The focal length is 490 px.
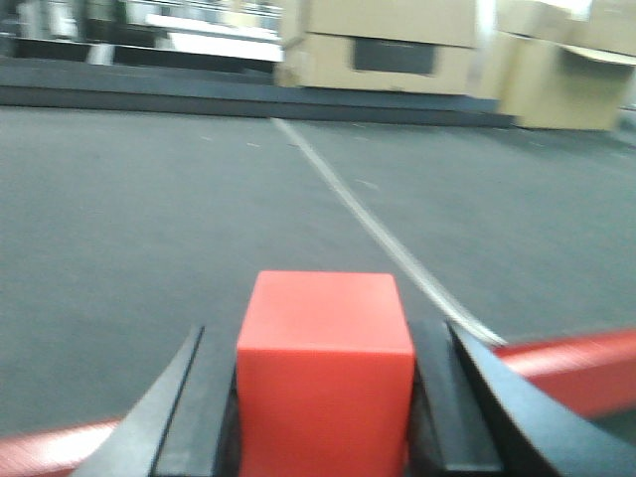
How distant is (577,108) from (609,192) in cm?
63.2

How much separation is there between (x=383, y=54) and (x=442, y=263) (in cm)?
88.4

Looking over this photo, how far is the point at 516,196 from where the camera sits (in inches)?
38.68

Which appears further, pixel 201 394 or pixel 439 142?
pixel 439 142

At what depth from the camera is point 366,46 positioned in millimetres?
1382

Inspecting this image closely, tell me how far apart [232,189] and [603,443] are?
0.821 m

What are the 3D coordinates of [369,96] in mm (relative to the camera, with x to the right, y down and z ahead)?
(152, -366, 1443)

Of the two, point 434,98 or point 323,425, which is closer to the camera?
point 323,425

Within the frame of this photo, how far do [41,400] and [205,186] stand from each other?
50.7cm

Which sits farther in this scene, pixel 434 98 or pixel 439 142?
pixel 434 98

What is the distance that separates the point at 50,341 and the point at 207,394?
45.5 centimetres

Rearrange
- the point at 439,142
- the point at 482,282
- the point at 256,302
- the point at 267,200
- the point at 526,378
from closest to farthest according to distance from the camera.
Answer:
the point at 256,302
the point at 526,378
the point at 482,282
the point at 267,200
the point at 439,142

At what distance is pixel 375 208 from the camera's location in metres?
0.864

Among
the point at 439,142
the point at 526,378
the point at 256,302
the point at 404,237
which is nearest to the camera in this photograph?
the point at 256,302

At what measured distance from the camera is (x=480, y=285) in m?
0.659

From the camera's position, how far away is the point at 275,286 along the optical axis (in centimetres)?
11.6

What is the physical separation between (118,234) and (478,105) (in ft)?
4.018

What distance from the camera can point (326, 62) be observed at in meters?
1.380

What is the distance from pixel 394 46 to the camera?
1406 mm

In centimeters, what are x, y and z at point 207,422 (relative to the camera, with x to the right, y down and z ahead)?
(-1.8, 3.3, 8.2)

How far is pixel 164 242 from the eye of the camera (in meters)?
0.666

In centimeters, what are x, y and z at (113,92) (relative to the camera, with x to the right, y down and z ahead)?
(-51.9, -32.8, 126.1)

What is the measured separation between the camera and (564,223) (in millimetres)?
889
